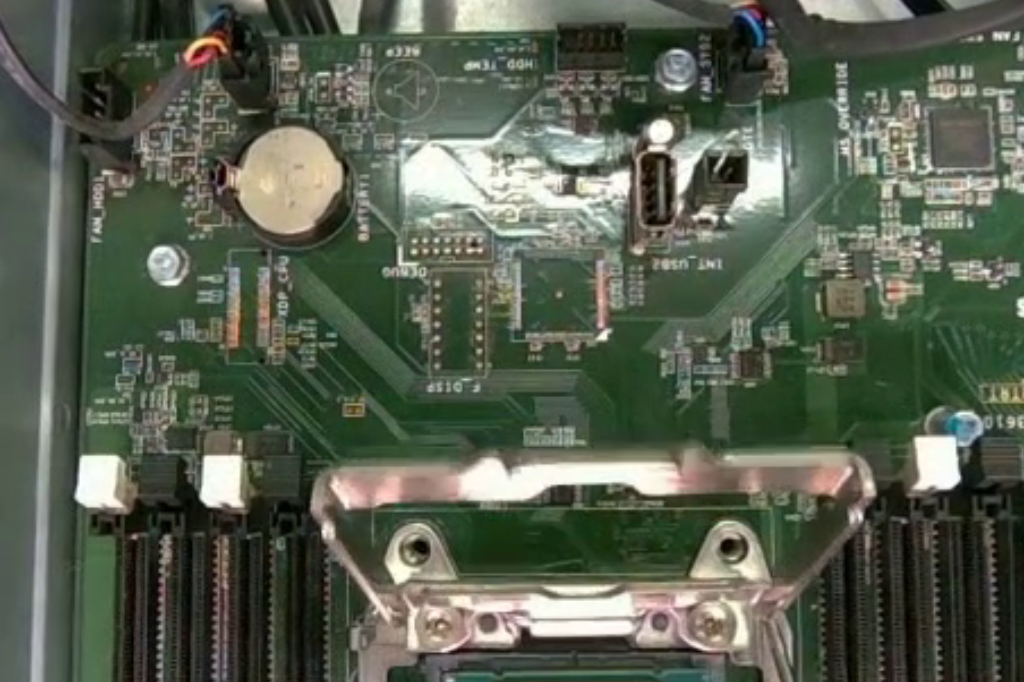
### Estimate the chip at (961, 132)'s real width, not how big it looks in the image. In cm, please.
~1 centimeter

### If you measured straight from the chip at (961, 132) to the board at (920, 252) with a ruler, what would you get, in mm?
~24 millimeters

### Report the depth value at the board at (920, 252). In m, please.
~0.16 meters

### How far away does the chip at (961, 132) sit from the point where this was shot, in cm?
~16 centimeters

